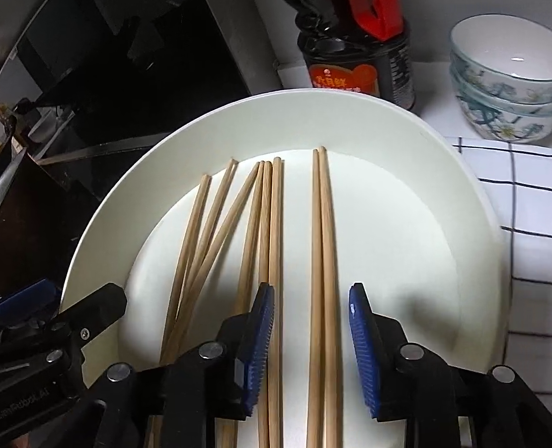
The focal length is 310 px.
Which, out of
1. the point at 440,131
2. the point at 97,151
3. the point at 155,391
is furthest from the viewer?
the point at 97,151

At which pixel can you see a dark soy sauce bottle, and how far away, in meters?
(349,10), 0.187 meters

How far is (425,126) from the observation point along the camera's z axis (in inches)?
6.16

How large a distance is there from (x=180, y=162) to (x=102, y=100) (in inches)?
10.81

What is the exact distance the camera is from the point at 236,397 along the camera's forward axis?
2.48 inches

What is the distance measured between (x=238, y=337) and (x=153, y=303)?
0.566 feet

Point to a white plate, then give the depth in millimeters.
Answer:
[483, 208], 117 millimeters

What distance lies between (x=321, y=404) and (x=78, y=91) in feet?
1.795

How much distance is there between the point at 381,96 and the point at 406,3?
0.123m

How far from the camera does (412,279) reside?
0.170 m

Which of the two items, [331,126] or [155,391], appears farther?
[331,126]

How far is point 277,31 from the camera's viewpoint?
0.317 meters

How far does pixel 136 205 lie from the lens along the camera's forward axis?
25.8cm

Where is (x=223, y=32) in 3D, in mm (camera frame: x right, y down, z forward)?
(-56, -185, 254)

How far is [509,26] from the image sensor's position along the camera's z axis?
6.77 inches

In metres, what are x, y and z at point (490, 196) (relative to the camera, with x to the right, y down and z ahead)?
(0.162, -0.022, 0.191)

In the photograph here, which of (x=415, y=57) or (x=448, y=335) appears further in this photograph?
(x=415, y=57)

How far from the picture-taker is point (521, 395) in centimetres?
4.8

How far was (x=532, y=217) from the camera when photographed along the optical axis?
17.0 centimetres
